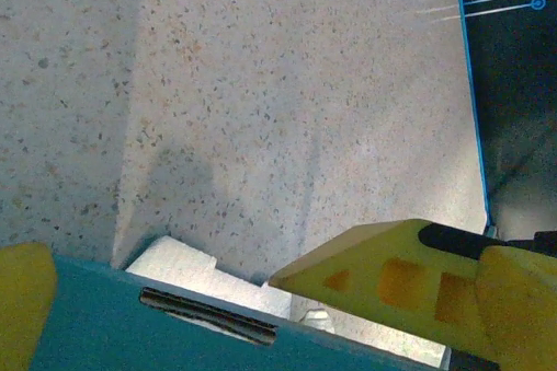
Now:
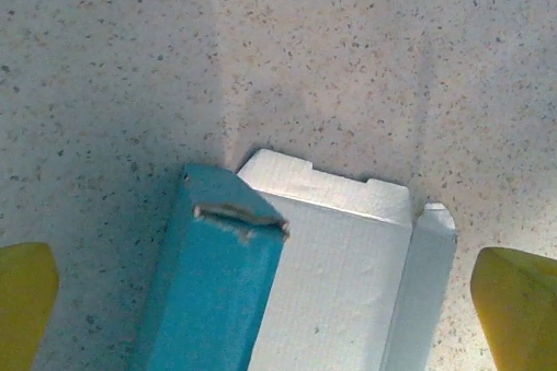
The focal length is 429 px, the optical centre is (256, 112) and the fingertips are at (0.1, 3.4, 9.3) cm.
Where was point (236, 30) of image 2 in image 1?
[156, 58]
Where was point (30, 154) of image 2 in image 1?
out of view
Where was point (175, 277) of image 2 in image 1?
out of view
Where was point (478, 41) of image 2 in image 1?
[346, 139]
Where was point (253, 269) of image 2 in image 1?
out of view
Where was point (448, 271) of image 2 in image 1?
out of view
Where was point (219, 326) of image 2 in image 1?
out of view
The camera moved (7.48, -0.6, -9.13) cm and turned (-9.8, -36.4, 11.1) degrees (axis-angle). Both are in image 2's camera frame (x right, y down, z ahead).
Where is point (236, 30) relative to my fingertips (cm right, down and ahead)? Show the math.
Same point in image 1: (156, 58)
Lens distortion: small
Without the rotation = (156, 58) rotated by (9.8, 36.4, -11.1) degrees = (423, -32)
Parallax in x = 423 - 236 = 187 px
Pixels from centre = 423 - 256 = 167 px
Depth = (focal length · move right - pixels from centre · move ahead) / parallax = (429 · 7.48 - 167 · (-9.13)) / 187 = (3208.92 - (-1524.71)) / 187 = 4733.63 / 187 = 25.3 cm
Right of the camera = (x - centre x) · depth / focal length = (236 - 256) · 25.3 / 429 = -1.2 cm
Down from the camera = (y - centre y) · depth / focal length = (30 - 112) · 25.3 / 429 = -4.8 cm
From the fingertips = (right, down, depth) - fingertips = (-1.2, -4.8, 25.3) - (0.1, 3.4, 9.3) = (-1.3, -8.2, 16.0) cm
Would the fingertips close on that exact spot? no
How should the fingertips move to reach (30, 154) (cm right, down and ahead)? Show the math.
Same point in image 1: out of view, so can't triangulate
Depth by eye ≈ 22.4 cm
Right of the camera ≈ -12.0 cm
Down from the camera ≈ 2.3 cm
From the fingertips = (right, down, depth) - fingertips = (-12.0, 2.3, 22.4) - (0.1, 3.4, 9.3) = (-12.1, -1.1, 13.1) cm
Would the fingertips close on that exact spot? no
